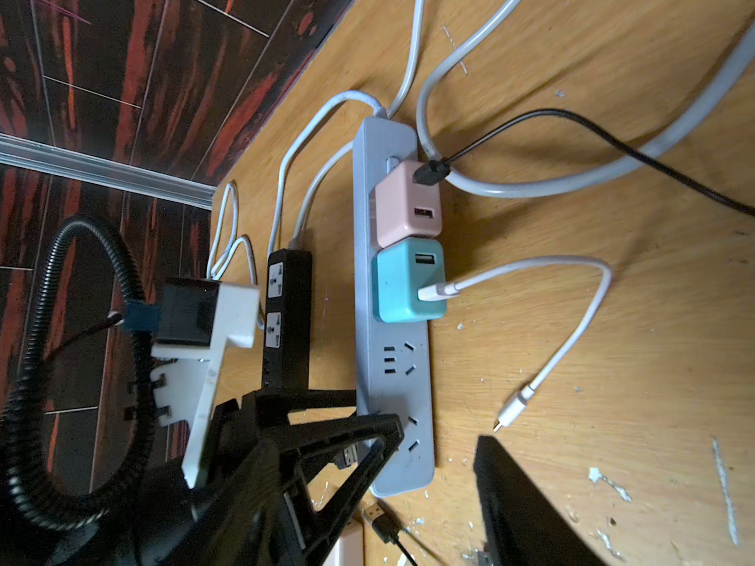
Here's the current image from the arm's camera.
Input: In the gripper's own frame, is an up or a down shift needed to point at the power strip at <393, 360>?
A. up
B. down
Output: B
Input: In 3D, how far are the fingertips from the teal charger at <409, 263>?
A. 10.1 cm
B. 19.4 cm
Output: A
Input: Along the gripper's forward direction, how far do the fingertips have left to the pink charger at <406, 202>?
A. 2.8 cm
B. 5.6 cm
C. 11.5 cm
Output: C
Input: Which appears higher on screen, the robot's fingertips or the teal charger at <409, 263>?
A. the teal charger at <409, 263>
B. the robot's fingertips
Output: A
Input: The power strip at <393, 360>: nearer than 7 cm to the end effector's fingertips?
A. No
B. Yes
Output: A
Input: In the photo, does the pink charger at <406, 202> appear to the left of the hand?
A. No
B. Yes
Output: A
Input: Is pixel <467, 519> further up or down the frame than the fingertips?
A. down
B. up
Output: A
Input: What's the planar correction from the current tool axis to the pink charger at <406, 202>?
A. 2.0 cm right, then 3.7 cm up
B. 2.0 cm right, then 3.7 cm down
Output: A
